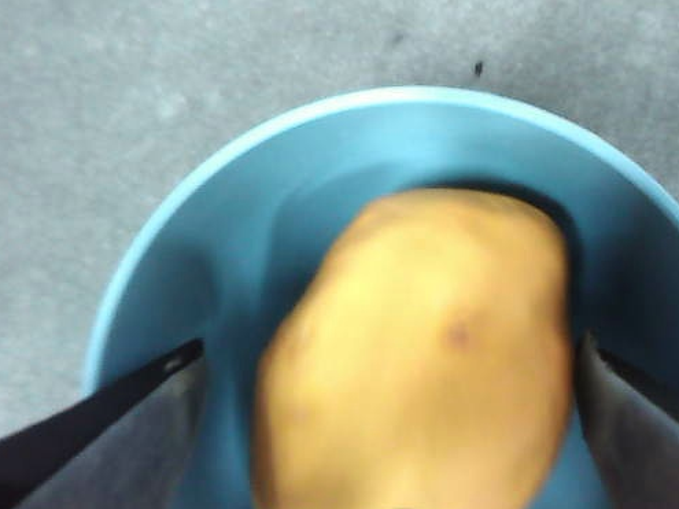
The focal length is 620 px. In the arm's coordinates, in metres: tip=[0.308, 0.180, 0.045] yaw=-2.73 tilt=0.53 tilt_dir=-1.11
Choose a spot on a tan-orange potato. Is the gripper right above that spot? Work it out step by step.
Tan-orange potato: at (414, 376)
Spot straight below the gripper: (392, 356)
Error right in the picture ≈ 0.004 m
Error up in the picture ≈ -0.003 m
Picture right, in the arm's axes = (cos(yaw), sin(yaw)) = (cos(-2.73), sin(-2.73)) = (-0.916, -0.400)
Picture up, in the arm's axes = (-sin(yaw), cos(yaw)) = (0.400, -0.916)
Move = error right × picture right + error up × picture up = 0.004 × (-0.916, -0.400) + (-0.003) × (0.400, -0.916) = (-0.005, 0.001) m
Target = tip + move = (0.308, 0.180) + (-0.005, 0.001) = (0.303, 0.181) m
Distance to move = √((-0.005)² + 0.001²) = 0.005 m
Lined up (within 0.02 m)? 0.005 < 0.02, so yes
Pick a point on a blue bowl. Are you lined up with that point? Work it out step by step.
Blue bowl: at (218, 227)
Spot straight below the gripper: (392, 356)
Error right in the picture ≈ -0.037 m
Error up in the picture ≈ 0.026 m
Picture right, in the arm's axes = (cos(yaw), sin(yaw)) = (cos(-2.73), sin(-2.73)) = (-0.916, -0.400)
Picture up, in the arm's axes = (-sin(yaw), cos(yaw)) = (0.400, -0.916)
Move = error right × picture right + error up × picture up = -0.037 × (-0.916, -0.400) + 0.026 × (0.400, -0.916) = (0.044, -0.009) m
Target = tip + move = (0.308, 0.180) + (0.044, -0.009) = (0.352, 0.171) m
Distance to move = √(0.044² + (-0.009)²) = 0.045 m
Lined up (within 0.02 m)? 0.045 ≥ 0.02, so no
